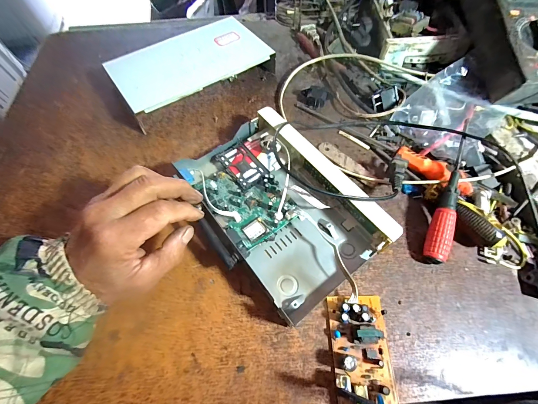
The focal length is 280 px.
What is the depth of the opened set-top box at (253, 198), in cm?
30.9
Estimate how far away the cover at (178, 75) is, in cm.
41.7
